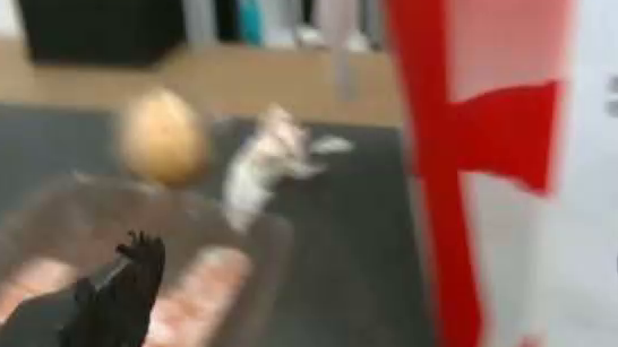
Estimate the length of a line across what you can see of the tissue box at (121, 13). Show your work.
True span ≈ 22.7 cm
Edges: (20, 13), (182, 13)
Span in the image = 182 − 20 = 162 px
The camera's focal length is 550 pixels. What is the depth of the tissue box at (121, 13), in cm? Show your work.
Depth = focal length × true span ÷ span in the image = 550 × 22.7 ÷ 162 = 77.1 cm
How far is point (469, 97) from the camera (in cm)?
20.9
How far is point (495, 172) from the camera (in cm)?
20.9
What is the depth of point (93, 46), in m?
0.80
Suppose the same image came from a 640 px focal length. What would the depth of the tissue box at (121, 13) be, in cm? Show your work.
Depth = focal length × true span ÷ span in the image = 640 × 22.7 ÷ 162 = 89.7 cm
